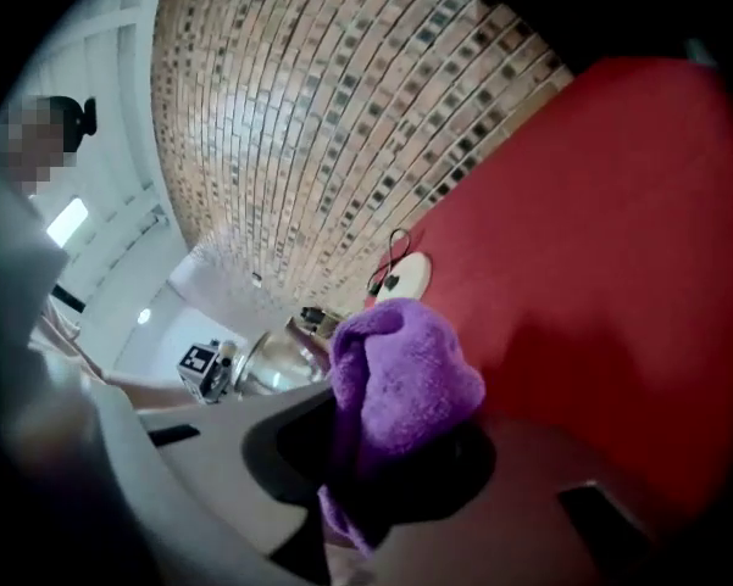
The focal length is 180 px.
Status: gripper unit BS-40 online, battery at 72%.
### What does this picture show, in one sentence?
A tilted wide-angle view shows a gripper with a bunched purple cloth, beside a red surface and a patterned brick wall, with a person whose face is blurred at the left.

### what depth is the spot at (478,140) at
0.418 meters

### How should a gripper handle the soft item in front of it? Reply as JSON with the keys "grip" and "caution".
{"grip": "pinch a thick fold of the fabric", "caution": "keep loose ends from snagging"}

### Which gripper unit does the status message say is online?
BS-40

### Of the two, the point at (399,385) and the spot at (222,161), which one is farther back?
the spot at (222,161)

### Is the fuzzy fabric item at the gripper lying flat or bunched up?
bunched up

